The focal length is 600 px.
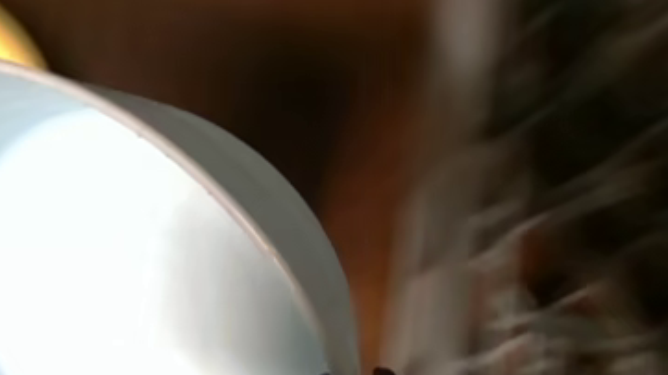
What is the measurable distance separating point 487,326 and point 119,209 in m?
0.191

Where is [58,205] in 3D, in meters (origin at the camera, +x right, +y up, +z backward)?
(-0.060, -0.004, -0.131)

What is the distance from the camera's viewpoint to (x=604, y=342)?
0.861ft

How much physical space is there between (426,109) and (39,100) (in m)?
0.205

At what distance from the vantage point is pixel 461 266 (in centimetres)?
27.7

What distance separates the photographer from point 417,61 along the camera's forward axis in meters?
0.301

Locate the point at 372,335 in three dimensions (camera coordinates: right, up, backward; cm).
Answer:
(1.8, -6.8, -27.5)

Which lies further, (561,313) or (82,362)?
(561,313)

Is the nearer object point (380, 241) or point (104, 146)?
point (104, 146)

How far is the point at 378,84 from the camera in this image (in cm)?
29.8

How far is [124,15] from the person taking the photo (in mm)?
303

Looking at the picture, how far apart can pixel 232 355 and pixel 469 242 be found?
172 millimetres

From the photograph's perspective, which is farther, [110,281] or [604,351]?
[604,351]

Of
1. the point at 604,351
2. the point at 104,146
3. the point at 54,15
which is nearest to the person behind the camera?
the point at 104,146

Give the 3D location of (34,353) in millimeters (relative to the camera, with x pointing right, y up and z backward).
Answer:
(-70, -39, -140)

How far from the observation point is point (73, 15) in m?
0.303

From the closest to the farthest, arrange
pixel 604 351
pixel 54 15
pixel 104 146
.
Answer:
1. pixel 104 146
2. pixel 604 351
3. pixel 54 15

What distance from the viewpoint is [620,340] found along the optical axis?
0.860ft

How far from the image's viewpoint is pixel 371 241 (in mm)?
284

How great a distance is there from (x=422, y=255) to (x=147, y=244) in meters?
0.174

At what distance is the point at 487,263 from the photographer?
27.6 cm

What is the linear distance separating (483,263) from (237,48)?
15.8 cm
